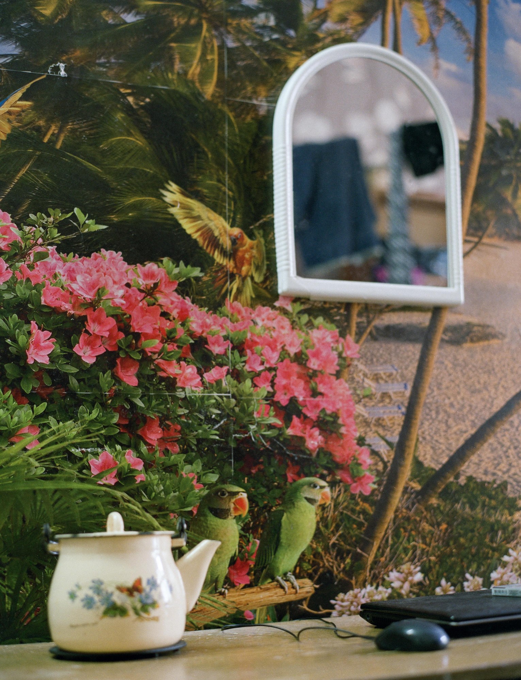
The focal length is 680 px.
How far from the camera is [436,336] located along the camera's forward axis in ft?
4.43

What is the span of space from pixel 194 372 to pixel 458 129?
77 centimetres

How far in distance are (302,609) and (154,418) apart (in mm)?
420

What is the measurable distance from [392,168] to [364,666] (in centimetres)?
93

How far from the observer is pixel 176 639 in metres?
0.80

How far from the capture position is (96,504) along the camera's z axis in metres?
0.98

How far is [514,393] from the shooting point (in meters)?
1.39

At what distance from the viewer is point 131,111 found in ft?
3.83

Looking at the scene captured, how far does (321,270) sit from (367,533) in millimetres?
489

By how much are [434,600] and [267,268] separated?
61cm

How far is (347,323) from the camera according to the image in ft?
4.20

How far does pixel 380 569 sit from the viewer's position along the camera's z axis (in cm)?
124

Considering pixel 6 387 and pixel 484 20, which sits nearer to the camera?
pixel 6 387

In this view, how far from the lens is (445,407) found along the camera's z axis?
52.6 inches

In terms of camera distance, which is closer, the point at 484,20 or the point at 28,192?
the point at 28,192

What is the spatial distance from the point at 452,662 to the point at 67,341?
0.70 m

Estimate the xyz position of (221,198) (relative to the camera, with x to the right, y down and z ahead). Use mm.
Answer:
(-71, -254, 1215)

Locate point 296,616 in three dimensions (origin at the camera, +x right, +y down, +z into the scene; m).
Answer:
(0.06, 0.47, 1.16)

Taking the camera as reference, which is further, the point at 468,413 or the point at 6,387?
the point at 468,413

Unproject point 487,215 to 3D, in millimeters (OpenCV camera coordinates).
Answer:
(476, -261, 1428)

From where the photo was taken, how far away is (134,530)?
1039 mm
